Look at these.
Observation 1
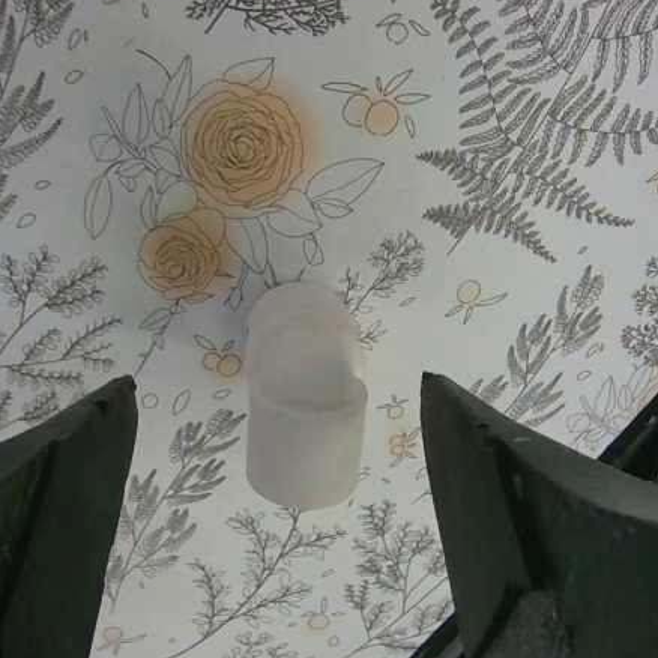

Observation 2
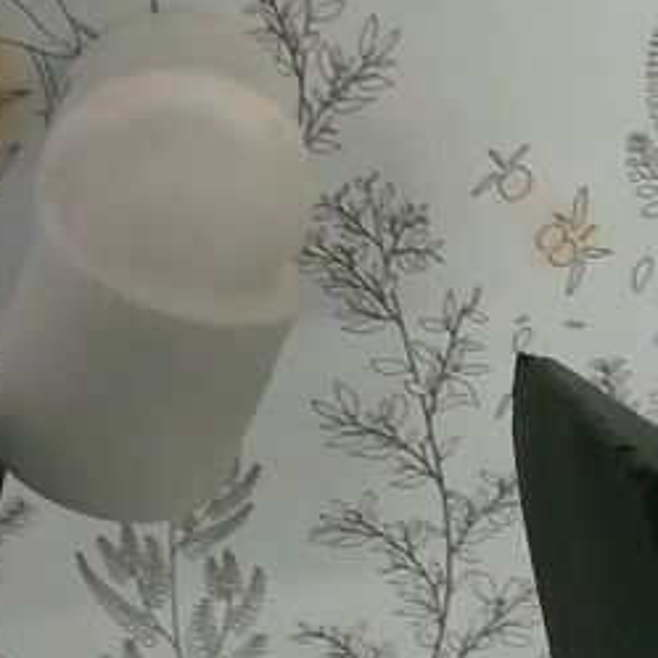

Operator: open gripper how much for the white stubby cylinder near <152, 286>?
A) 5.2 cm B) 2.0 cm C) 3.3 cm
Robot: C
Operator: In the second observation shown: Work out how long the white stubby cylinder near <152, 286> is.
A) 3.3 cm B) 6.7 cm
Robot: B
